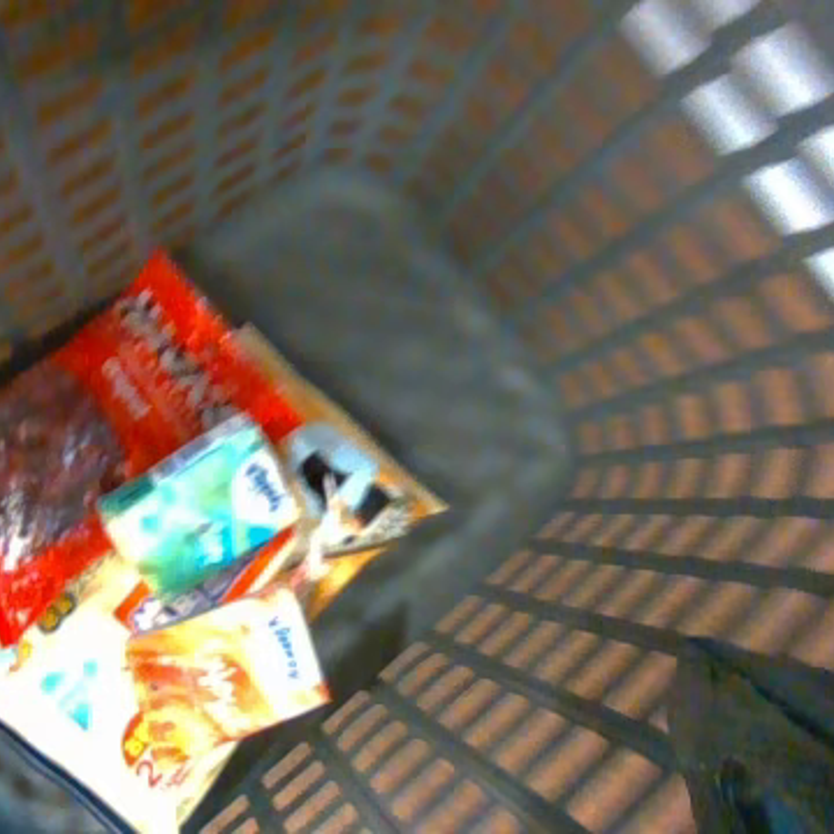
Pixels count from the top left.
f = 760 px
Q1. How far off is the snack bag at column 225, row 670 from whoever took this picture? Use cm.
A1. Looks like 33.2cm.

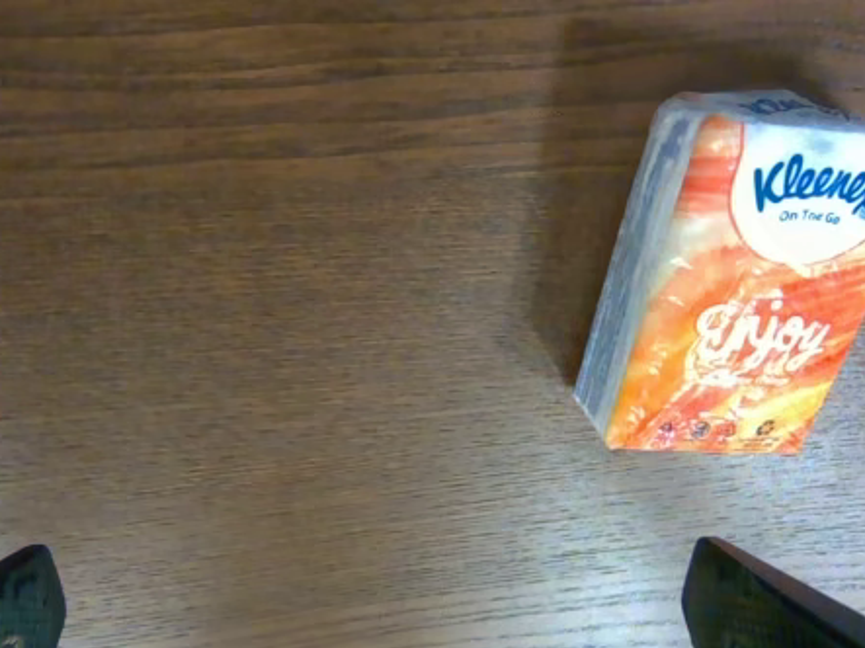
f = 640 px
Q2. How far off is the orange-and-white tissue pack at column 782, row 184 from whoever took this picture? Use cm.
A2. Looks like 11.8cm.

